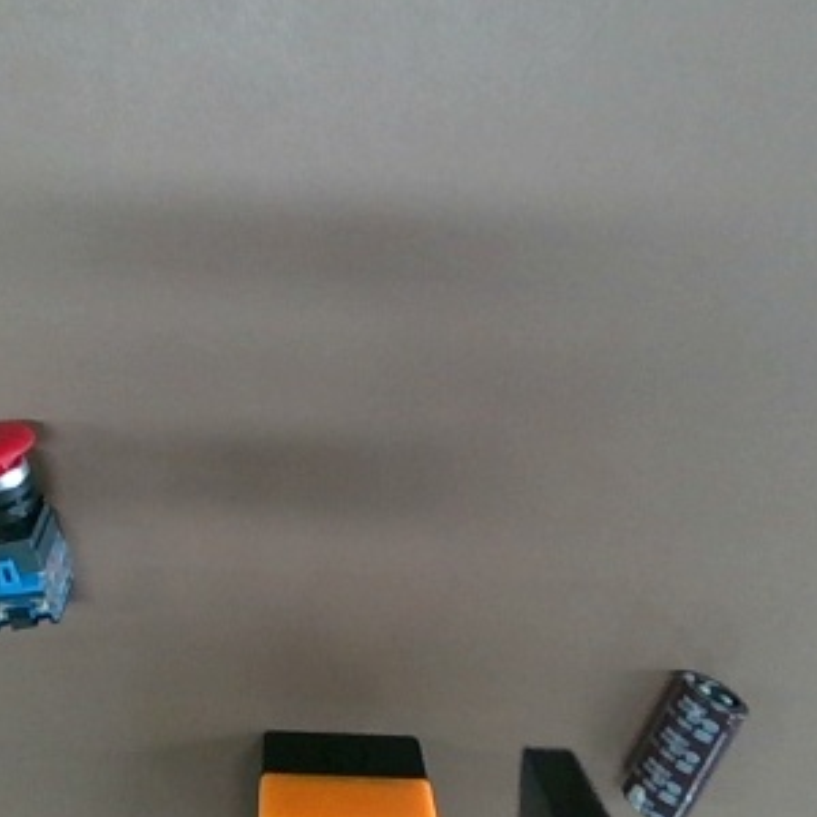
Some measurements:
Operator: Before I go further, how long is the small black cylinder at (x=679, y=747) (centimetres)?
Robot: 6.5
